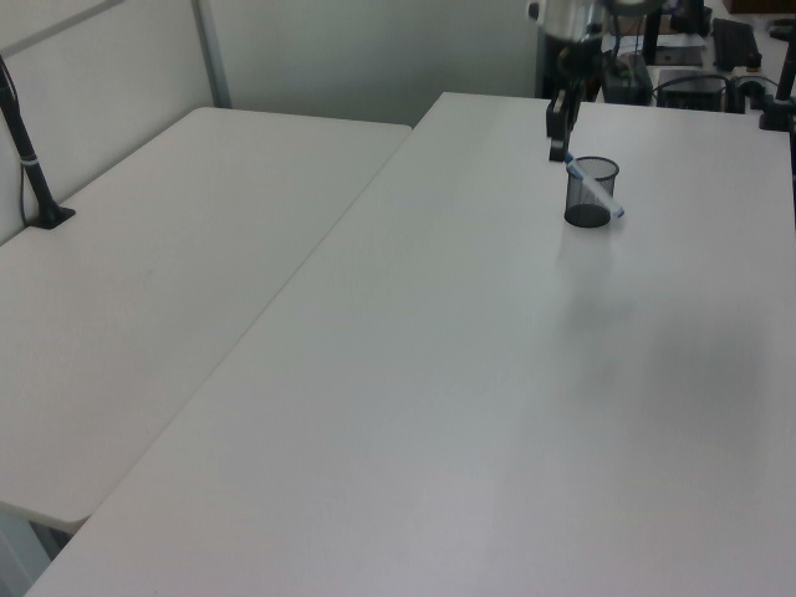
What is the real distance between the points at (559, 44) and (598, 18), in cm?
6.0
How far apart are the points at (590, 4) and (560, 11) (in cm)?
3.8
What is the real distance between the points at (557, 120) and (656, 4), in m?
0.216
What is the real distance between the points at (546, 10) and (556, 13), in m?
0.024
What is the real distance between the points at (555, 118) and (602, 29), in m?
0.127
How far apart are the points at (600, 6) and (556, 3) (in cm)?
5.5
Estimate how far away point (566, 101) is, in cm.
104.0
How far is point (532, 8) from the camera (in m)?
1.052
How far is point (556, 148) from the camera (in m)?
1.099
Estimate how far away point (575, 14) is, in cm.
97.2
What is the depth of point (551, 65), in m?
1.030
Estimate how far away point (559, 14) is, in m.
0.982
